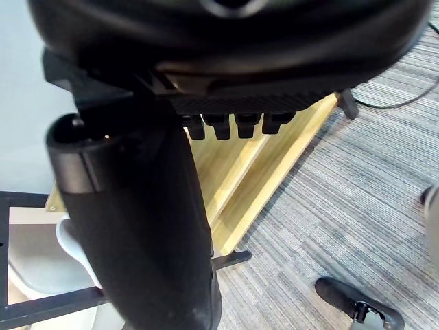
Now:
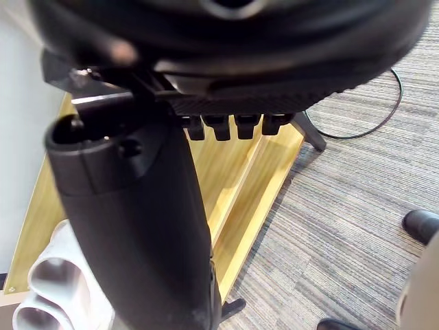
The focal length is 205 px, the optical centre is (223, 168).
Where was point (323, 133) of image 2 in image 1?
[357, 100]
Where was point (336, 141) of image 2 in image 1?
[369, 110]
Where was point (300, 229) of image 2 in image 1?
[315, 195]
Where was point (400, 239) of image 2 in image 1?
[415, 212]
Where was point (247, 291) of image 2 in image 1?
[254, 245]
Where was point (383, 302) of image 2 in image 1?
[384, 267]
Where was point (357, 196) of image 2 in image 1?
[379, 167]
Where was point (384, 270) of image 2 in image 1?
[391, 239]
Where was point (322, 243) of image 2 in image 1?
[335, 209]
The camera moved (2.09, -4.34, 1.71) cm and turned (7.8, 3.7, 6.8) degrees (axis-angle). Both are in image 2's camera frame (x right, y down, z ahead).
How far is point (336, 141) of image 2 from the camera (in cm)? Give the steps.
In image 1: (369, 110)
Lens distortion: small
Without the rotation = (369, 110) rotated by (-7.8, -3.7, -6.8) degrees = (340, 126)
Disparity in y = 126 − 141 = -15 px
Pixels from centre = 126 − 168 = -42 px
Depth = (focal length × move down − pixels from centre × move ahead) ÷ disparity = (205 × (-4.34) − (-42) × 1.71) ÷ (-15) = (-889.7 − (-71.82)) ÷ (-15) = -817.88 ÷ (-15) = 54.5 cm
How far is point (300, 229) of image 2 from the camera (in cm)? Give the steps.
In image 1: (315, 195)
Lens distortion: small
Without the rotation = (315, 195) rotated by (-7.8, -3.7, -6.8) degrees = (306, 212)
Disparity in y = 212 − 229 = -17 px
Pixels from centre = 212 − 168 = 44 px
Depth = (focal length × move down − pixels from centre × move ahead) ÷ disparity = (205 × (-4.34) − 44 × 1.71) ÷ (-17) = (-889.7 − 75.24) ÷ (-17) = -964.94 ÷ (-17) = 56.8 cm
